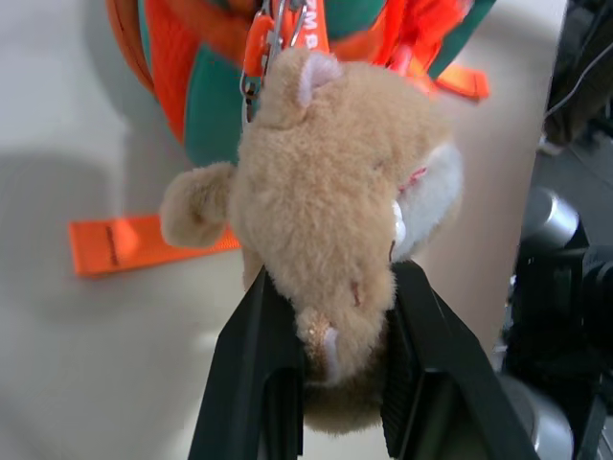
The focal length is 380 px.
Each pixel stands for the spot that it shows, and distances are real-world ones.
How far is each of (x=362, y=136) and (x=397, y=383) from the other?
44 millimetres

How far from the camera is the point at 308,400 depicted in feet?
0.22

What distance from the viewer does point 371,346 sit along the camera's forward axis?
0.212ft

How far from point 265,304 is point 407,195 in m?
0.04

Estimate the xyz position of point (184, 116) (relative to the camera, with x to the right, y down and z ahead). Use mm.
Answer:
(-47, -45, 146)

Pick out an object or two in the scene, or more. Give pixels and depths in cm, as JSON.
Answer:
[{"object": "tan plush cat", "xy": [336, 193], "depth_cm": 6.6}, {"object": "small clip", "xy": [268, 28], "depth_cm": 9.3}]

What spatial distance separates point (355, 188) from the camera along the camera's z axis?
2.64 inches

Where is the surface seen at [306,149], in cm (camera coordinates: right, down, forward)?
(0.0, -1.5, 6.9)

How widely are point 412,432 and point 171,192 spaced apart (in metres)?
0.08

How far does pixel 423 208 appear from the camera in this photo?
0.08 meters

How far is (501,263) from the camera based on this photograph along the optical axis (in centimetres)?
20.9

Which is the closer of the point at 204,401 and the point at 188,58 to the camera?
the point at 204,401

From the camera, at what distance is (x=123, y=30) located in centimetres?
15.5

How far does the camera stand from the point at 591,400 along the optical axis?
0.33 metres

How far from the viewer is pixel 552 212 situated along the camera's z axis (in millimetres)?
409

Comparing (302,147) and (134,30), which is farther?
(134,30)

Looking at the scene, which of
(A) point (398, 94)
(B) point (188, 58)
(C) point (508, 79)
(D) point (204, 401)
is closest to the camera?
(D) point (204, 401)
